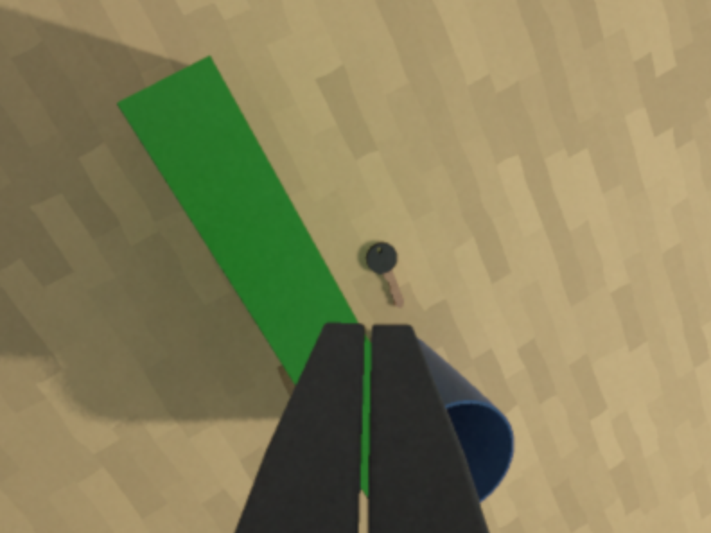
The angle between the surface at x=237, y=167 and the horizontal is 0°.
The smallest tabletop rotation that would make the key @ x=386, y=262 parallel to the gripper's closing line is 59°.
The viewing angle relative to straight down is 24°.
